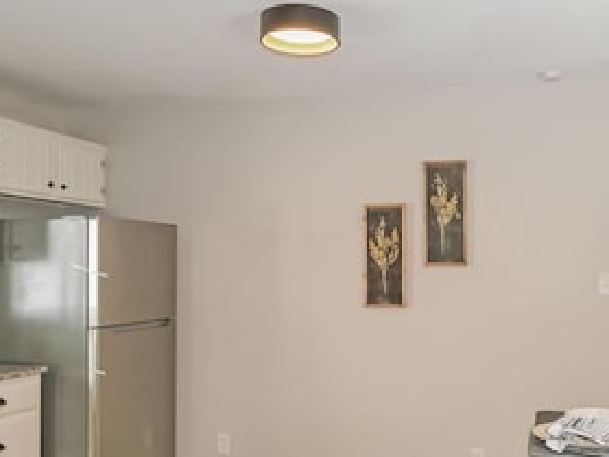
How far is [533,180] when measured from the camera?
383 centimetres

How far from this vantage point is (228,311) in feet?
14.5

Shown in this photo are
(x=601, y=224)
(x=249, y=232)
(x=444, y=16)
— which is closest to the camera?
(x=444, y=16)

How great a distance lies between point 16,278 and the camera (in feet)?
12.9

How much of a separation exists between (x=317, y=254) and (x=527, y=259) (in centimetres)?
123

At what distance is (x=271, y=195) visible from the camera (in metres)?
4.37

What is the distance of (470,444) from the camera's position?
3.88m

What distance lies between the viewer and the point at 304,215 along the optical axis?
4.29m

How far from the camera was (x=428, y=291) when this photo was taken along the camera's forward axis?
158 inches

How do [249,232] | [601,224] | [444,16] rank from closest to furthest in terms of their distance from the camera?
[444,16] → [601,224] → [249,232]

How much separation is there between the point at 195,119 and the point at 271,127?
50 cm

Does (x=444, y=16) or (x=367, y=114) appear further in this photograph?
(x=367, y=114)

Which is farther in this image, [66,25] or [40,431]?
[40,431]

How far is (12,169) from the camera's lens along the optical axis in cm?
397

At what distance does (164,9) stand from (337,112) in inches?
58.6

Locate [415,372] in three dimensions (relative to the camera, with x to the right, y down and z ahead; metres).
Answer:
(0.65, 0.84, 4.02)

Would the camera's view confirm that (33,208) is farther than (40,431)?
Yes

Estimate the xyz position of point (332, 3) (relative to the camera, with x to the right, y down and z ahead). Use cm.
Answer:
(12, -87, 281)

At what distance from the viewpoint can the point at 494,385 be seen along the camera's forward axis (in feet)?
12.6

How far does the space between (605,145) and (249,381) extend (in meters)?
2.49

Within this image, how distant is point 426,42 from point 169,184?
80.2 inches

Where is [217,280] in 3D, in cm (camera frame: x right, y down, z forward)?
(-51, 33, 445)

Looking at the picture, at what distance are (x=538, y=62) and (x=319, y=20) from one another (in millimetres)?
1278
